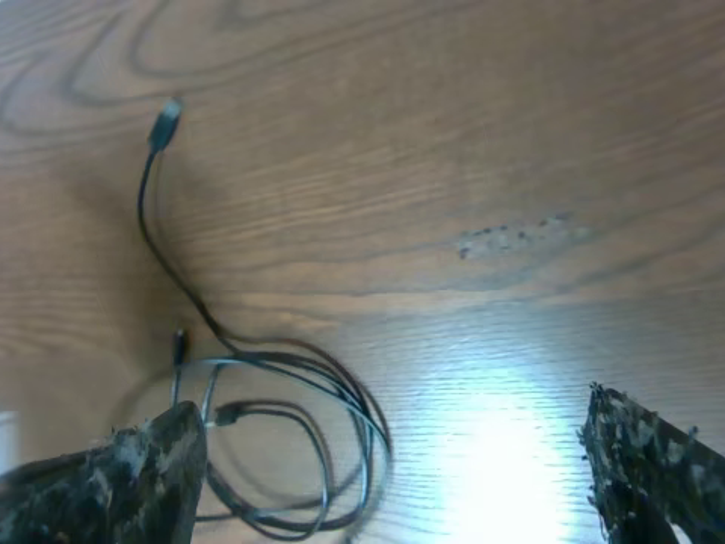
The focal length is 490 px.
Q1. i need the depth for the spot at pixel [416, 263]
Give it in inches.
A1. 13.3

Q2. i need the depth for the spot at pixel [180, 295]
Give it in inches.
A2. 17.5

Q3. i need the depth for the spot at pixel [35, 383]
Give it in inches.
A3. 22.3

